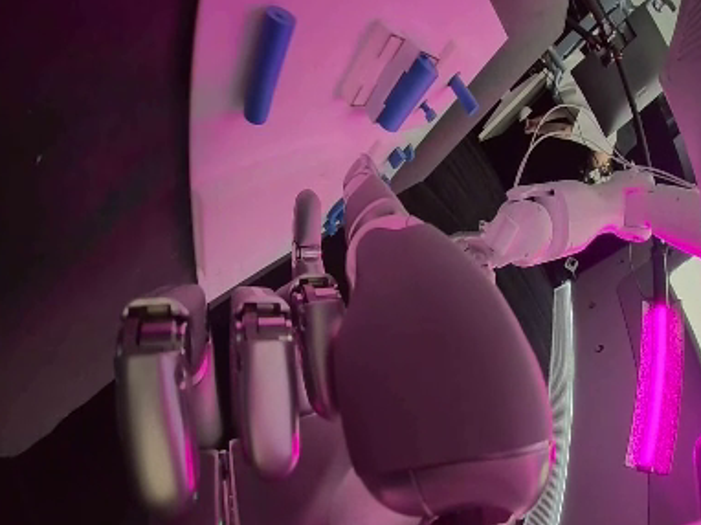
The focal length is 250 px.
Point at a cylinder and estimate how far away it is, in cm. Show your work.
Pixel: (267, 65)
Opposite edges: (250, 121), (282, 8)
Span in the image = √((282 − 250)² + (121 − 8)²) = 117 px
Real span ≈ 4.7 cm
Depth = focal length × real span ÷ span in the image = 250 × 4.7 ÷ 117 = 10.0 cm
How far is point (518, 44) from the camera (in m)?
0.309
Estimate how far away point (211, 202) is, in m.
0.164
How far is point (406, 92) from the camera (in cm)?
17.3
